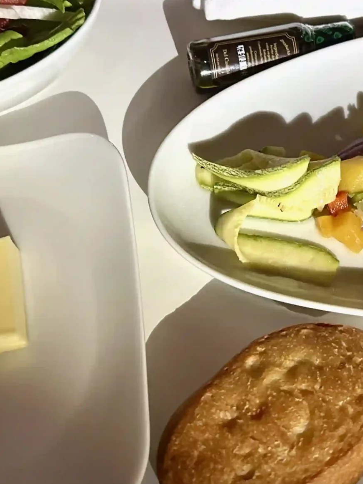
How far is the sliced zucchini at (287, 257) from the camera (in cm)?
32.9
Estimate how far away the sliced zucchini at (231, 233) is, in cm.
32.7
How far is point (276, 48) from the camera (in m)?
0.368
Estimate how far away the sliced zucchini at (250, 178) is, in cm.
32.5
